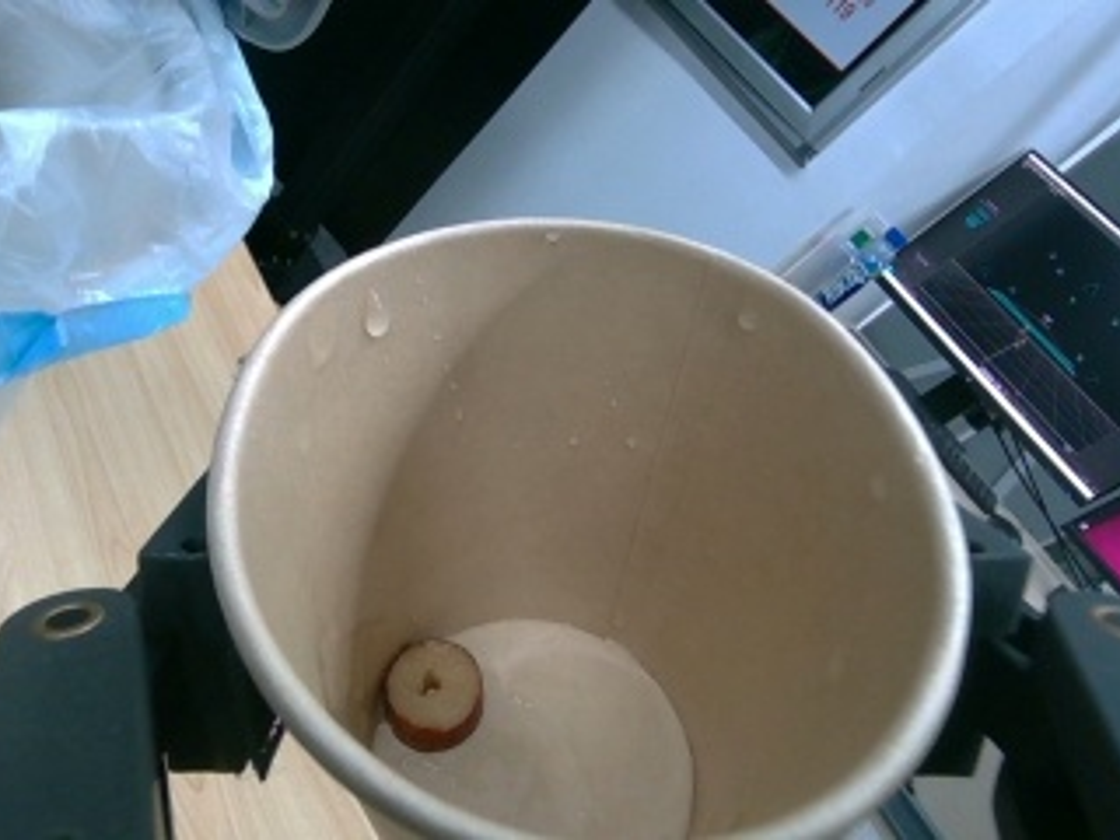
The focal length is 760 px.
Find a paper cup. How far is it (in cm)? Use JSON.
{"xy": [593, 526], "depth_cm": 13.6}
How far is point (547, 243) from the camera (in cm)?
9.6
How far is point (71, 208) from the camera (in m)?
0.19
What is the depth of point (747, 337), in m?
0.09
